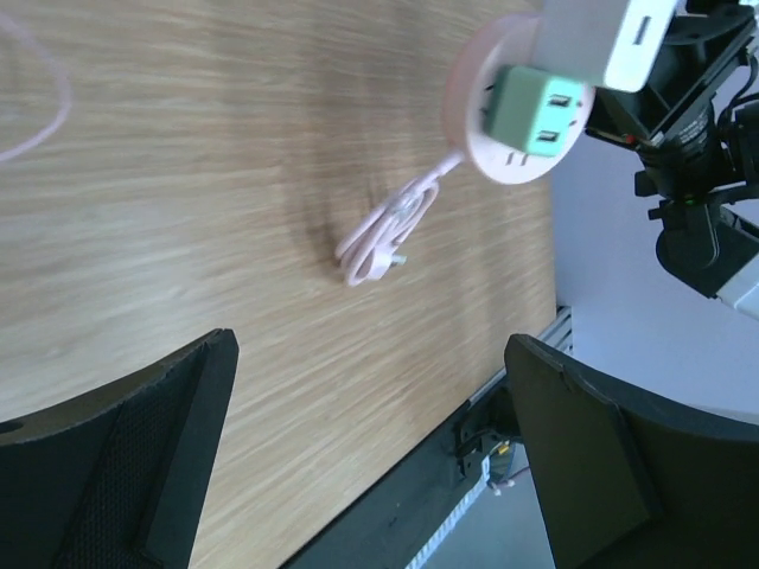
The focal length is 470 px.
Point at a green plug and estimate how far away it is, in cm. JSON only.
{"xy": [540, 109], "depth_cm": 23.7}
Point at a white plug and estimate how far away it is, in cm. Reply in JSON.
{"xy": [599, 30], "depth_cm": 22.6}
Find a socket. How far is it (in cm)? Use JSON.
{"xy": [472, 74], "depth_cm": 25.8}
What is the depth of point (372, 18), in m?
0.387
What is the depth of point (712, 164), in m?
0.371
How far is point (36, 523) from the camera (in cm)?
6.3
